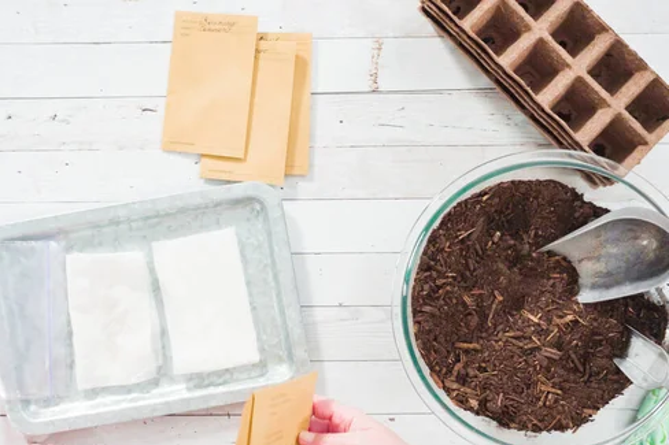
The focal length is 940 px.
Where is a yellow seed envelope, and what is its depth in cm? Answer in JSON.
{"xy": [210, 84], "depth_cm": 96.9}
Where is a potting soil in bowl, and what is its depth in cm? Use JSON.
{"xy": [520, 312], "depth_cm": 86.9}
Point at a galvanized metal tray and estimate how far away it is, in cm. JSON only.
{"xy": [121, 230], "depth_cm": 96.5}
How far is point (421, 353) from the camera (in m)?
0.875
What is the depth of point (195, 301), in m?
0.950
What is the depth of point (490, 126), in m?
0.972
